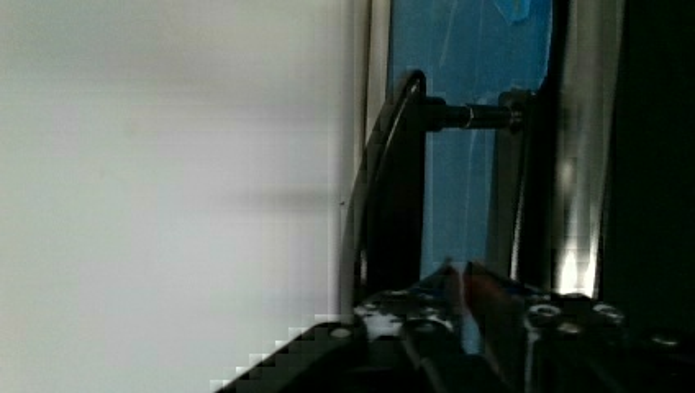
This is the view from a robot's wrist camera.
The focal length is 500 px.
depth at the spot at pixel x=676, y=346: 10.5 cm.
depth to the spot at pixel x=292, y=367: 10.4 cm.
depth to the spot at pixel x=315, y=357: 10.8 cm.
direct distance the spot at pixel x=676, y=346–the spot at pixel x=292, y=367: 7.9 cm.
